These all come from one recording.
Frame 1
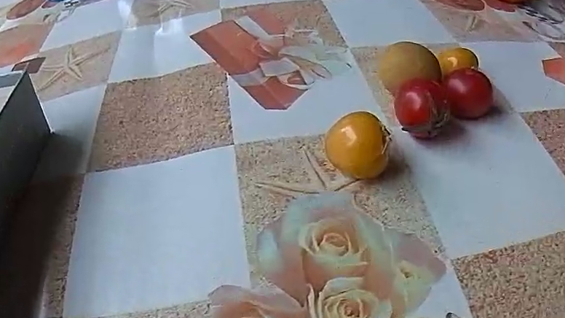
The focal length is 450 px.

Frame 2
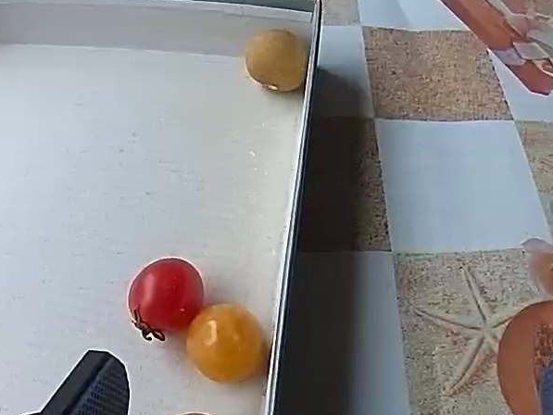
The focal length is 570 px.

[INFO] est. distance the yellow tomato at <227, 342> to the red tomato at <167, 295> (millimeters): 22
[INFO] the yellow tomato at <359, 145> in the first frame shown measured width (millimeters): 24
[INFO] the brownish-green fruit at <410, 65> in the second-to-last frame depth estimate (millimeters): 174
